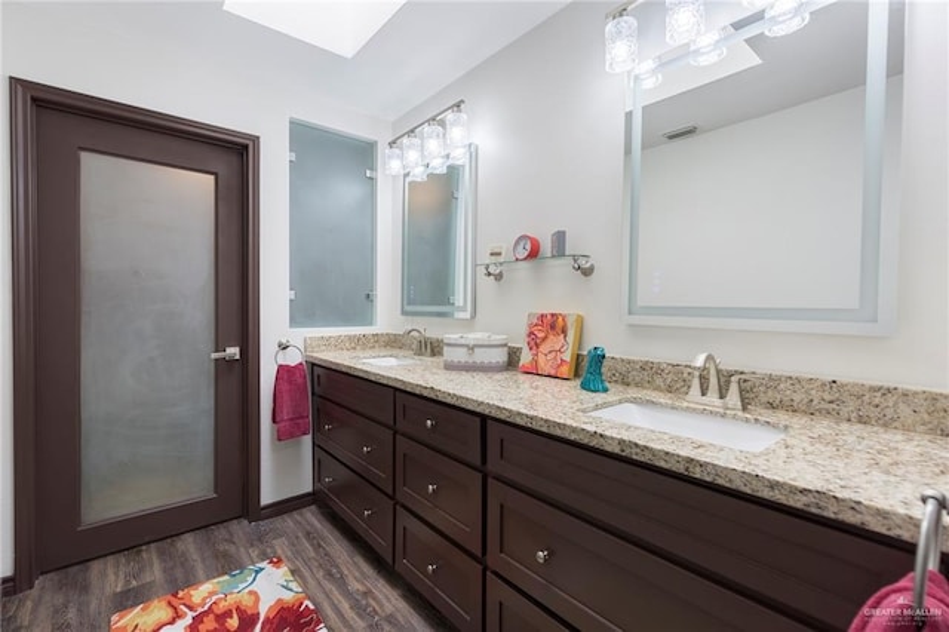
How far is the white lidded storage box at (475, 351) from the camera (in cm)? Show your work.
Edge pixels: (442, 351), (508, 351)
True span ≈ 29.3 cm
Apparent span = 508 - 442 = 66 px
Focal length ≈ 420 px
Depth = focal length · true span / apparent span = 420 · 29.3 / 66 = 186.5 cm
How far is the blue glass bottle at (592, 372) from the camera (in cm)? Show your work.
Edge pixels: (594, 346), (594, 393)
True span ≈ 16.3 cm
Apparent span = 393 - 346 = 47 px
Depth = focal length · true span / apparent span = 420 · 16.3 / 47 = 145.7 cm
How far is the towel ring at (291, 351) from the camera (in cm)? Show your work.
Edge pixels: (274, 355), (304, 355)
True span ≈ 17.4 cm
Apparent span = 304 - 274 = 30 px
Depth = focal length · true span / apparent span = 420 · 17.4 / 30 = 243.6 cm
